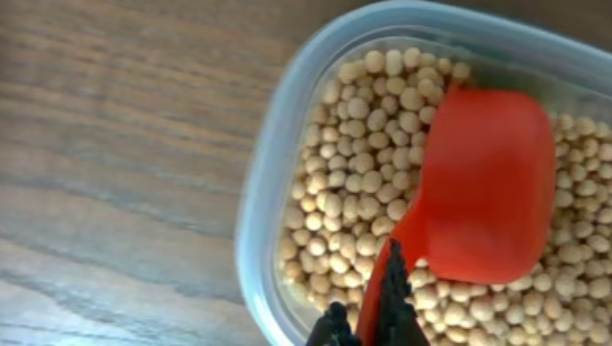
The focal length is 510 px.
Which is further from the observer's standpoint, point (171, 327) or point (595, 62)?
point (171, 327)

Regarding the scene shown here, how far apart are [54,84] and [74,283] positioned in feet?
0.256

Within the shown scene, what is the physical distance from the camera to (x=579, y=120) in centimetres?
17.5

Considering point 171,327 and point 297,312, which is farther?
point 171,327

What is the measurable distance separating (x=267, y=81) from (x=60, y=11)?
0.272 ft

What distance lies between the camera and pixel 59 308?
0.687ft

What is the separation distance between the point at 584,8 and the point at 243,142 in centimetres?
16.6

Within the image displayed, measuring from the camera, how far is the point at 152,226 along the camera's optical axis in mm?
211

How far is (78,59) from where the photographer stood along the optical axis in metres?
0.207

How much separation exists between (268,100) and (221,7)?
0.137 feet

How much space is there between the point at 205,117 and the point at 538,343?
5.98 inches

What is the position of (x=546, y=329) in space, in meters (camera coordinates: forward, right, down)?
(0.171, 0.084, 0.054)

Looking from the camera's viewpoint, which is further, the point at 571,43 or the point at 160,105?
the point at 160,105

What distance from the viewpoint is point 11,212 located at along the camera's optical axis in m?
0.207

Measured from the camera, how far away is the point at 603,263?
175 millimetres

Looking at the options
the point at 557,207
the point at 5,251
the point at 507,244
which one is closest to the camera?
the point at 507,244

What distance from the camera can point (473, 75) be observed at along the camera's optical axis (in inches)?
6.43

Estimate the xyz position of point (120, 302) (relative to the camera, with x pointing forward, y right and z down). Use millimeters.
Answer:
(211, -74, 52)

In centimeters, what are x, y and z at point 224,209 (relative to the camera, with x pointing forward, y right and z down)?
(21.4, -3.3, 1.5)

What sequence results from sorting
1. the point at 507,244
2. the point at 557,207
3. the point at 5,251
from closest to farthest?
1. the point at 507,244
2. the point at 557,207
3. the point at 5,251

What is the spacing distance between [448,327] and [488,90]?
0.079 metres

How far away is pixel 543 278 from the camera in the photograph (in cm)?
17.0

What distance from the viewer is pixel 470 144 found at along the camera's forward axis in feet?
0.475
